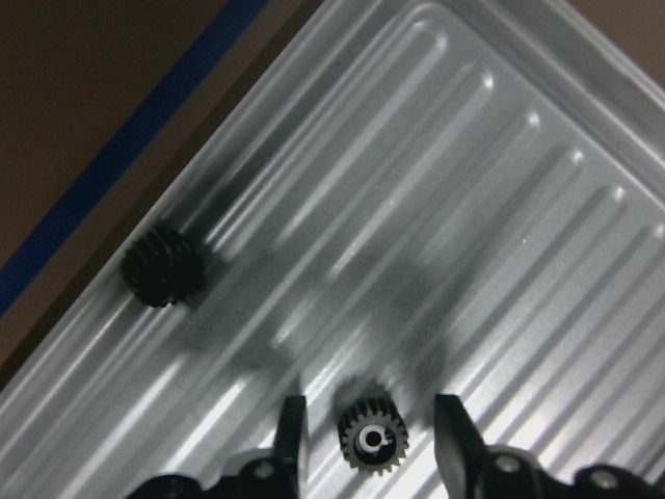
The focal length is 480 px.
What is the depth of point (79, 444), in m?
0.159
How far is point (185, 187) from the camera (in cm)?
15.8
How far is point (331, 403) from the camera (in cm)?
16.2
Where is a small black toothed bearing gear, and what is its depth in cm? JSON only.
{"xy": [372, 428], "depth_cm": 15.6}
